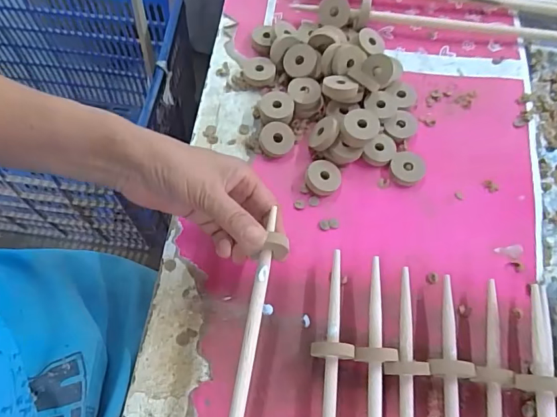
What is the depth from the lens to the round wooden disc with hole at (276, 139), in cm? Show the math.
Edge pixels: (257, 139), (295, 139)
Actual size across the view ≈ 3.9 cm
Apparent size = 295 - 257 = 38 px
Focal length ≈ 430 px
Distance from the camera = focal length × actual size / apparent size = 430 × 3.9 / 38 = 44.1 cm
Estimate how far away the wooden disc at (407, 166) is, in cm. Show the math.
Edge pixels: (388, 168), (426, 168)
Actual size across the view ≈ 3.8 cm
Apparent size = 426 - 388 = 38 px
Distance from the camera = focal length × actual size / apparent size = 430 × 3.8 / 38 = 43.0 cm
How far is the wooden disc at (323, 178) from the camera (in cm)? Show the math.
Edge pixels: (323, 159), (323, 196)
Actual size across the view ≈ 3.7 cm
Apparent size = 196 - 159 = 37 px
Distance from the camera = focal length × actual size / apparent size = 430 × 3.7 / 37 = 43.0 cm
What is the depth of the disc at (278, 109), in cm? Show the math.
Edge pixels: (257, 106), (294, 106)
Actual size across the view ≈ 3.9 cm
Apparent size = 294 - 257 = 37 px
Distance from the camera = focal length × actual size / apparent size = 430 × 3.9 / 37 = 45.3 cm
